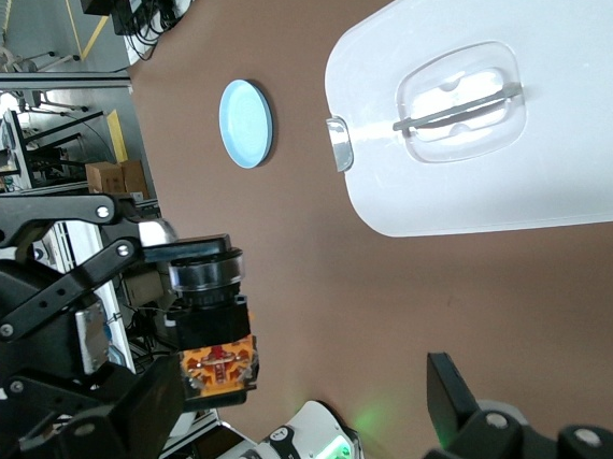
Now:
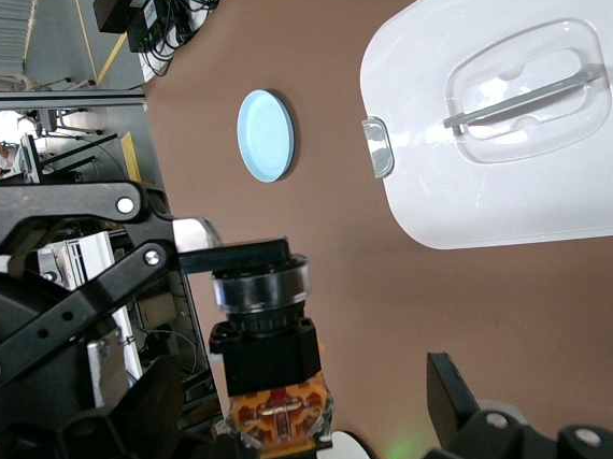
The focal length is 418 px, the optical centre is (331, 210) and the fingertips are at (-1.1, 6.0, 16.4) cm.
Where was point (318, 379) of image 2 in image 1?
[248, 340]
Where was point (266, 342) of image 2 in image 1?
[207, 312]
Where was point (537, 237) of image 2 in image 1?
[473, 228]
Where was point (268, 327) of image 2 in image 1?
[209, 302]
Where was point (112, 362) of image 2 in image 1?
[94, 326]
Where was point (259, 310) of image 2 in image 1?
[204, 289]
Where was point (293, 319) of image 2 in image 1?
[229, 296]
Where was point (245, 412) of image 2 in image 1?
[192, 362]
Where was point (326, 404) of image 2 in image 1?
[252, 358]
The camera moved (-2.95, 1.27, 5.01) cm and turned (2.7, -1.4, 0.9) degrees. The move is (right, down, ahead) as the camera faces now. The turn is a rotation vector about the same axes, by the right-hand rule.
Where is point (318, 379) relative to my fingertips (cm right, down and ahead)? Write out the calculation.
Same point in image 1: (248, 340)
Lens distortion: small
Corrected for the turn = (248, 340) rotated by (-2.7, 1.4, -0.9) degrees = (260, 363)
Parallax in x = 260 - 318 = -58 px
Pixels from centre = 260 - 331 = -71 px
Depth = (focal length * move right - pixels from centre * move ahead) / parallax = (418 * (-2.95) - (-71) * 5.01) / (-58) = (-1233.1 - (-355.71)) / (-58) = -877.39 / (-58) = 15.1 cm
Right of the camera = (x - centre x) * depth / focal length = (318 - 331) * 15.1 / 418 = -0.5 cm
Down from the camera = (y - centre y) * depth / focal length = (379 - 210) * 15.1 / 418 = 6.1 cm
From the fingertips = (right, down, depth) - fingertips = (-0.5, 6.1, 15.1) - (-1.1, 6.0, 16.4) = (0.6, 0.1, -1.3) cm
Between the fingers? yes
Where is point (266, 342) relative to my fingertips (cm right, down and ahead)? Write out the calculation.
Same point in image 1: (207, 312)
Lens distortion: small
Corrected for the turn = (207, 312) rotated by (-2.7, 1.4, -0.9) degrees = (218, 334)
Parallax in x = 218 - 266 = -48 px
Pixels from centre = 218 - 331 = -113 px
Depth = (focal length * move right - pixels from centre * move ahead) / parallax = (418 * (-2.95) - (-113) * 5.01) / (-48) = (-1233.1 - (-566.13)) / (-48) = -666.97 / (-48) = 13.9 cm
Right of the camera = (x - centre x) * depth / focal length = (266 - 331) * 13.9 / 418 = -2.2 cm
Down from the camera = (y - centre y) * depth / focal length = (342 - 210) * 13.9 / 418 = 4.4 cm
From the fingertips = (right, down, depth) - fingertips = (-2.2, 4.4, 13.9) - (-1.1, 6.0, 16.4) = (-1.1, -1.6, -2.5) cm
Between the fingers? no
